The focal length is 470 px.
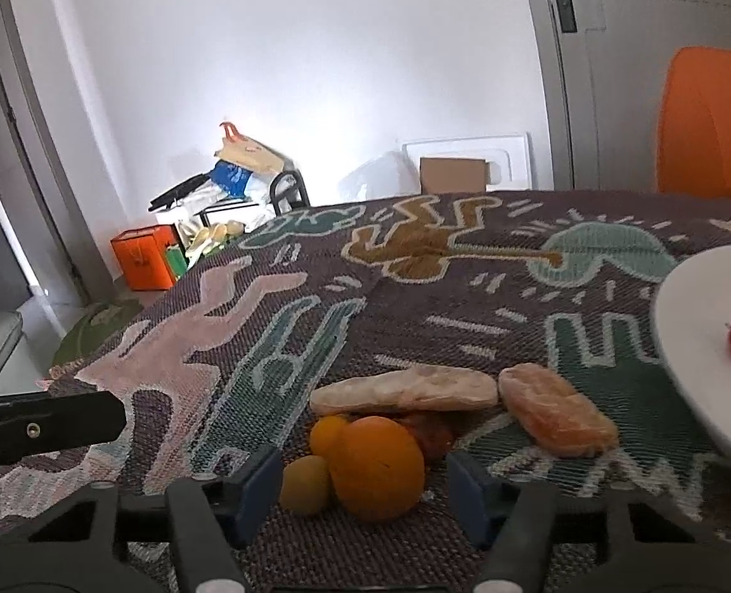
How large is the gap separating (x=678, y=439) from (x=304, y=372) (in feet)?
0.681

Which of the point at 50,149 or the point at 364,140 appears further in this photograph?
the point at 50,149

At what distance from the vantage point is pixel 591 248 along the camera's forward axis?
331 millimetres

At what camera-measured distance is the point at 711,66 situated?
0.494 m

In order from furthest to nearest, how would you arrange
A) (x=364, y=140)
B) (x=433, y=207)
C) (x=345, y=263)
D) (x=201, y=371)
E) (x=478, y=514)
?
(x=364, y=140) > (x=433, y=207) > (x=345, y=263) > (x=201, y=371) > (x=478, y=514)

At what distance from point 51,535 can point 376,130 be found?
1.813m

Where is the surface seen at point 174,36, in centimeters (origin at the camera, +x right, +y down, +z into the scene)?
(-85.8, -121.1, 179.9)

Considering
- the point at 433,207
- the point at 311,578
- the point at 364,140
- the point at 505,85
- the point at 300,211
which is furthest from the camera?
the point at 364,140

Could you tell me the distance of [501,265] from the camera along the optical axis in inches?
13.43

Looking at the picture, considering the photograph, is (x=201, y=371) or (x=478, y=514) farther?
(x=201, y=371)

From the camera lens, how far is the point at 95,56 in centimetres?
197.5

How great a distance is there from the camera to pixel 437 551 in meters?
0.163

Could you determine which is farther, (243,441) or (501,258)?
(501,258)

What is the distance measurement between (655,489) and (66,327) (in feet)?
10.008

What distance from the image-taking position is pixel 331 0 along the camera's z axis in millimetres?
1515

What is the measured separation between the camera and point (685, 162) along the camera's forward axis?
1.703 ft

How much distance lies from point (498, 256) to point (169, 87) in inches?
84.20

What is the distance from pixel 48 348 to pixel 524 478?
288.0cm

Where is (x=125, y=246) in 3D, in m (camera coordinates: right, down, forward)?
(-1.335, -0.303, 2.403)

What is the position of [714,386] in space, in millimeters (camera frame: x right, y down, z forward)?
(164, 38, 175)

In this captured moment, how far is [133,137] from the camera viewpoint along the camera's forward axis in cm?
219.0

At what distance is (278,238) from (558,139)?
134.1 cm

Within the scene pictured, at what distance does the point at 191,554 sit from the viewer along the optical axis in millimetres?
61
